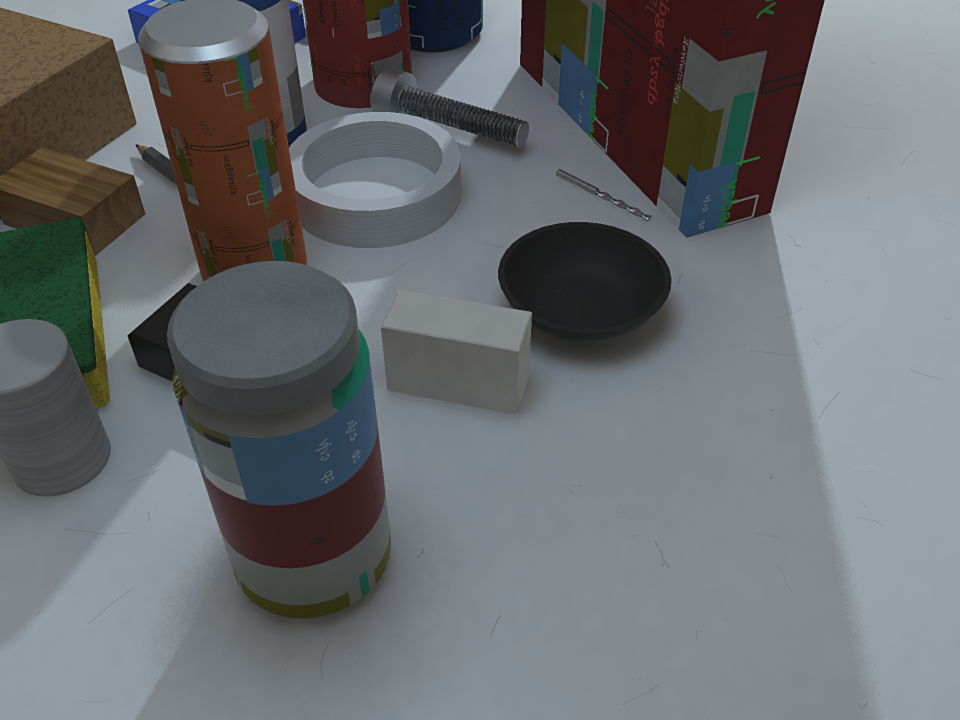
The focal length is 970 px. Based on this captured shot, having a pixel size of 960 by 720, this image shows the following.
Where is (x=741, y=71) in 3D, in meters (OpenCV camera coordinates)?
(0.122, -0.134, 0.452)

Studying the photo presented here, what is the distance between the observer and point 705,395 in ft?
1.422

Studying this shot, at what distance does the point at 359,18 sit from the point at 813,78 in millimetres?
295

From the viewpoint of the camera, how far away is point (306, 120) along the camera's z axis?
59.8 cm

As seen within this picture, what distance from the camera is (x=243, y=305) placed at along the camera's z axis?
289 millimetres

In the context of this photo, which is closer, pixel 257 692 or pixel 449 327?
pixel 257 692

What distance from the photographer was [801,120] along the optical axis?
59.7cm

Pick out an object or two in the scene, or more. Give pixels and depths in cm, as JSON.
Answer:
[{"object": "block", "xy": [70, 196], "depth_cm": 49.9}]

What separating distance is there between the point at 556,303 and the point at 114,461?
213 millimetres

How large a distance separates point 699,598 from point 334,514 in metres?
0.142

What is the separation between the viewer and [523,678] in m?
0.338

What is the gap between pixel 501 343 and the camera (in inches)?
15.76

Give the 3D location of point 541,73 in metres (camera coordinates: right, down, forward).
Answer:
(0.039, -0.182, 0.619)

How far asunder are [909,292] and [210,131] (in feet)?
1.117

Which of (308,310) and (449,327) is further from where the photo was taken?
(449,327)

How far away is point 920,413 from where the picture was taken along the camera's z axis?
16.75 inches

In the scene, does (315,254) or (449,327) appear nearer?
(449,327)

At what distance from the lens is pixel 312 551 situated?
1.053 feet
